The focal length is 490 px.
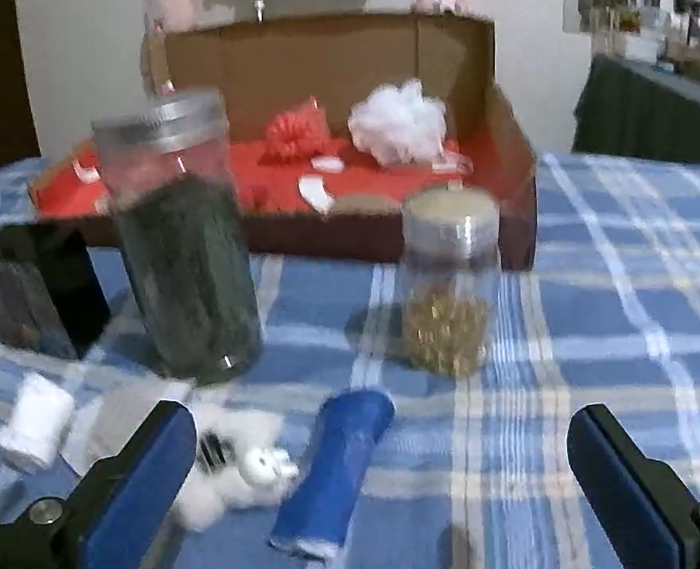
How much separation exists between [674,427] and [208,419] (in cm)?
20.2

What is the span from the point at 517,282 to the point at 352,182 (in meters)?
0.19

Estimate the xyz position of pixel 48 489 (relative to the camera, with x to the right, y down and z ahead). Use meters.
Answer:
(-0.131, 0.089, 0.169)

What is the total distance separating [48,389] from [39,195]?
0.19 meters

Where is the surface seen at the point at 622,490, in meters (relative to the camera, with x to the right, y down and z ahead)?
(0.050, 0.039, 0.076)

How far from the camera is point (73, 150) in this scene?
0.36 metres

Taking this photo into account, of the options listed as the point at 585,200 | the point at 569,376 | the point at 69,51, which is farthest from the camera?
the point at 69,51

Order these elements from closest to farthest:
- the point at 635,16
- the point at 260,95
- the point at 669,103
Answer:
the point at 260,95 < the point at 669,103 < the point at 635,16

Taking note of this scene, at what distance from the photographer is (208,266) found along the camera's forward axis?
0.20 meters

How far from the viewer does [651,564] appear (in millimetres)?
61

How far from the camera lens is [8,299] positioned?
0.23 metres

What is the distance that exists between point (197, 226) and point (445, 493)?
14.0 centimetres

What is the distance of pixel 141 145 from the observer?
0.16m

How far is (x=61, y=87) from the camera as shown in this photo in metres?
1.39

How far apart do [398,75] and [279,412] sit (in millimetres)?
391

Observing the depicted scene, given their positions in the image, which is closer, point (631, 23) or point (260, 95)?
point (260, 95)

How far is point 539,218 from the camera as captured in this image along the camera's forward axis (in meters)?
0.35

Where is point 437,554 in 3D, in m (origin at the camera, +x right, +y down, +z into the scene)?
(0.029, 0.092, 0.148)

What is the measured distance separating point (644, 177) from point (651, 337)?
0.27 m

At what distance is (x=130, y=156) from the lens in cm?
16.4

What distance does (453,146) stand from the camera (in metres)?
0.49

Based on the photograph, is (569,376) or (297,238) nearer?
(569,376)

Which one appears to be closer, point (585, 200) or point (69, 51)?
point (585, 200)
